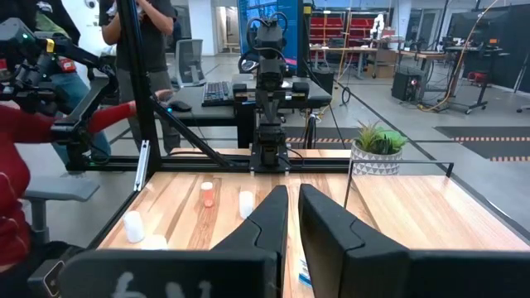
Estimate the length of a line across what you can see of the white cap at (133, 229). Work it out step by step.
Physical size ≈ 6.7 cm
Edge pixels: (130, 211), (136, 242)
Apparent size = √((136 − 130)² + (242 − 211)²) = 32 px
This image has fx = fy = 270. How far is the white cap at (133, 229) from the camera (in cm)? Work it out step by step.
Depth = focal length × physical size ÷ apparent size = 270 × 6.7 ÷ 32 = 56.5 cm
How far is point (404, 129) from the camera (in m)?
3.38
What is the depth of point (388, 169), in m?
0.70
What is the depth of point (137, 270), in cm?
3.6
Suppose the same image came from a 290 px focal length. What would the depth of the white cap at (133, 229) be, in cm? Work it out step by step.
Depth = focal length × physical size ÷ apparent size = 290 × 6.7 ÷ 32 = 60.7 cm
